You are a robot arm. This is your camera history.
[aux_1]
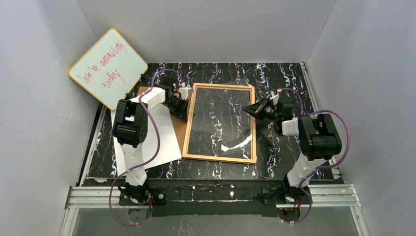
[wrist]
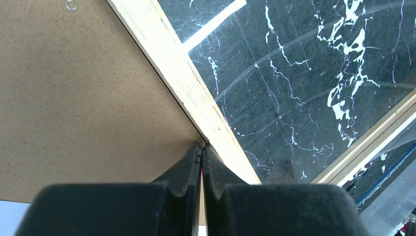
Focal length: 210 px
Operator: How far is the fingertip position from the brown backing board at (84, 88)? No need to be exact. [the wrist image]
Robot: 80 mm
